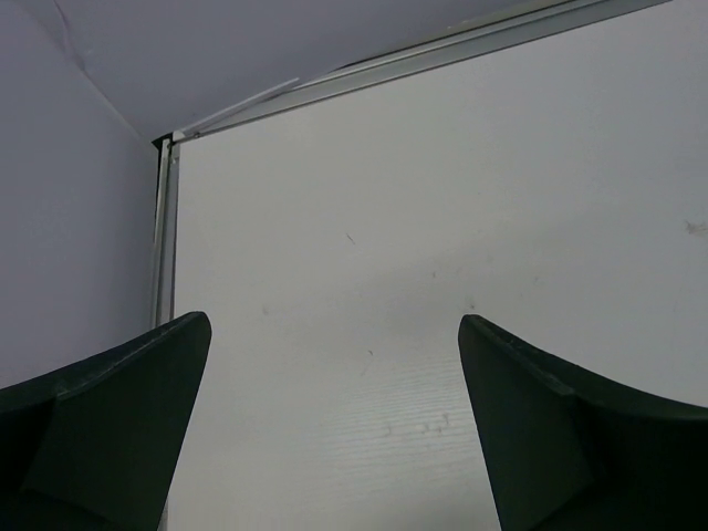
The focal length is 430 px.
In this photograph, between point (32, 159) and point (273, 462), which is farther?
point (32, 159)

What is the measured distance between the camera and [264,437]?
14.48 inches

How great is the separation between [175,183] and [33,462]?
0.503m

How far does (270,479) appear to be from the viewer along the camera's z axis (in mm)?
353

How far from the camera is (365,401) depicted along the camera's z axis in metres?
0.359

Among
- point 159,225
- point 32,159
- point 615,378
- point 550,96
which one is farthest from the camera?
point 159,225

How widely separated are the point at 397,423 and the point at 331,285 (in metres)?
0.137

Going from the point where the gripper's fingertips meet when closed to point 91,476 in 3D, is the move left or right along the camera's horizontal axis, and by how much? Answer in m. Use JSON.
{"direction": "left", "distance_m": 0.045}

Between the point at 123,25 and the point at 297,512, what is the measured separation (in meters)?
0.498

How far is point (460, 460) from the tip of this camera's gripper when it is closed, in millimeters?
232

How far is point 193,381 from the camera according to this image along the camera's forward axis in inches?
5.35

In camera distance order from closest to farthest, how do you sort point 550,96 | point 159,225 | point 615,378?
point 615,378 < point 550,96 < point 159,225

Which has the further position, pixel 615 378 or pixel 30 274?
pixel 30 274

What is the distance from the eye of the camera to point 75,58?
1.533 ft

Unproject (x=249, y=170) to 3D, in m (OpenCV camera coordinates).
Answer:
(-0.114, -0.116, 0.495)

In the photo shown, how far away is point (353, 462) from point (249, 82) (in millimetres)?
448

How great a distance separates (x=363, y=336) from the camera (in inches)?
15.02

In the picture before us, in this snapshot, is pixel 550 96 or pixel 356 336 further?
pixel 550 96

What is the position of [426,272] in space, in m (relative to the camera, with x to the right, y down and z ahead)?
(0.069, 0.000, 0.390)

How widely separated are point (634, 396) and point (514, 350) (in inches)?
1.21

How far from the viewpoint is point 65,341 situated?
1.260 feet

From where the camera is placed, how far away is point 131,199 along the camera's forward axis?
0.524 metres

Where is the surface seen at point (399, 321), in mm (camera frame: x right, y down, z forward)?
(44, 43, 379)

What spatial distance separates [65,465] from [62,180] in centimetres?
43.8

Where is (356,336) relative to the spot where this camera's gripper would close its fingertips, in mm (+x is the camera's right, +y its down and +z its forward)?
(12, 40, 234)

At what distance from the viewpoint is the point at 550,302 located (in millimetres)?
353

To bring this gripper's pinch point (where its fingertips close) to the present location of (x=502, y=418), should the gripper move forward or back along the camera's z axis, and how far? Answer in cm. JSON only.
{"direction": "back", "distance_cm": 4.2}
